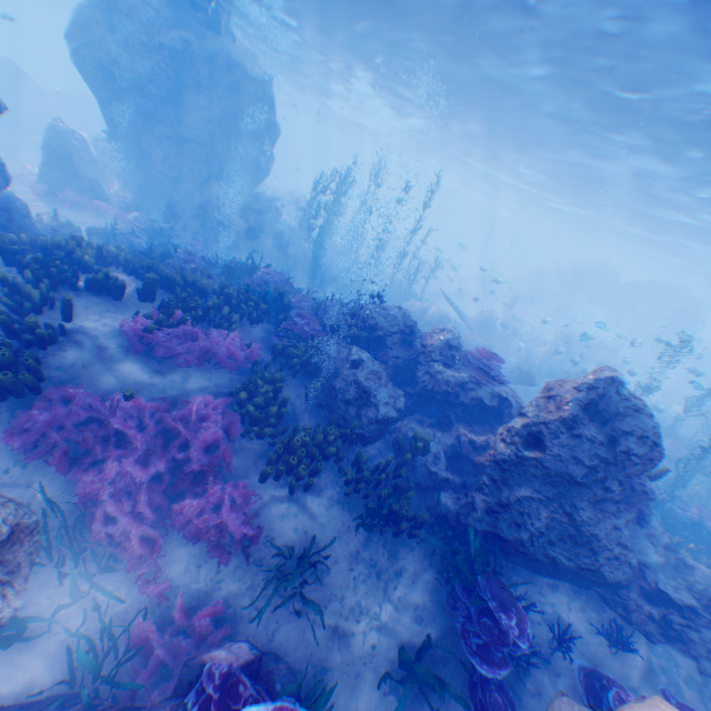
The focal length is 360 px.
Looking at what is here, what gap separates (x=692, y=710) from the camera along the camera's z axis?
5.66 metres

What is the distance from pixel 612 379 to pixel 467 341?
31.8 ft

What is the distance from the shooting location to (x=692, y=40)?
972 centimetres

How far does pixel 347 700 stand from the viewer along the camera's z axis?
543 centimetres

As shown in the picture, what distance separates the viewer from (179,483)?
619 cm

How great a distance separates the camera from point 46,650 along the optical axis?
4582 millimetres

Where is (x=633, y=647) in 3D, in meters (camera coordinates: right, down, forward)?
(4.88, 5.11, 6.23)

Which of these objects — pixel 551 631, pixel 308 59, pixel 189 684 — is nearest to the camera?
pixel 189 684

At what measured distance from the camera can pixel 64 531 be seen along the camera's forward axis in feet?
17.7

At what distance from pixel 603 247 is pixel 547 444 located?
200 ft

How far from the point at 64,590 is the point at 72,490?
54.5 inches

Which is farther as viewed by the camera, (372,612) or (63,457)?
(372,612)

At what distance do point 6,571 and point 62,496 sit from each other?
2.64 meters

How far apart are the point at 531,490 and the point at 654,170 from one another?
71.5ft

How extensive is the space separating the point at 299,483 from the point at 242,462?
1.22m

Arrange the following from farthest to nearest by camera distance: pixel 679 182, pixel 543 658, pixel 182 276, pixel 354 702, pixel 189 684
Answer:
pixel 679 182, pixel 182 276, pixel 543 658, pixel 354 702, pixel 189 684

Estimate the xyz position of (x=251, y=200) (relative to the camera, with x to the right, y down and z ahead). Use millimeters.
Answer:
(-6752, -10074, 23109)

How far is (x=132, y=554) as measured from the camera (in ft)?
17.7

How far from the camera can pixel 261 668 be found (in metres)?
4.86

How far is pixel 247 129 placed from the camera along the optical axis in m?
21.1

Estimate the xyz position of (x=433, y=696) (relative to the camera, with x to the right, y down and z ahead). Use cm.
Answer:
(125, 543, 567)

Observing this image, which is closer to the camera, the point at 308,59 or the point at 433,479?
the point at 433,479
